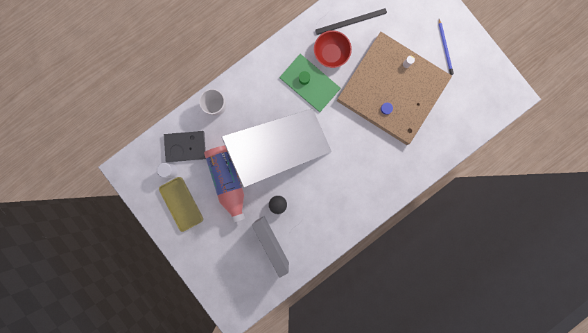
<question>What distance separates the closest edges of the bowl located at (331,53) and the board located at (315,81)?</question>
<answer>1.5 centimeters</answer>
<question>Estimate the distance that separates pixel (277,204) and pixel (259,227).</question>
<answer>8.5 centimeters</answer>
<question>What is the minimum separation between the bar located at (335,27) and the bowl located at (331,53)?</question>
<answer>1.8 centimeters</answer>
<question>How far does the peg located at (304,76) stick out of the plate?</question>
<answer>2.1 centimeters</answer>
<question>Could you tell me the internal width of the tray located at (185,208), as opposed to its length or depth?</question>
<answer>5.4 centimeters</answer>
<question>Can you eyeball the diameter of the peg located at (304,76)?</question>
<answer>2.7 centimeters</answer>
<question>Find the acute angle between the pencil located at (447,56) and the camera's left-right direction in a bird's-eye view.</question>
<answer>78°</answer>
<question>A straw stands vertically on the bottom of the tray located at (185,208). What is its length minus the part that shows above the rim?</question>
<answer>0.8 centimeters</answer>
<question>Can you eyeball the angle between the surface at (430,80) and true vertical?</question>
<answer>90°</answer>
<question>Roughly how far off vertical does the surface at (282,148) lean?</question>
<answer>58°</answer>
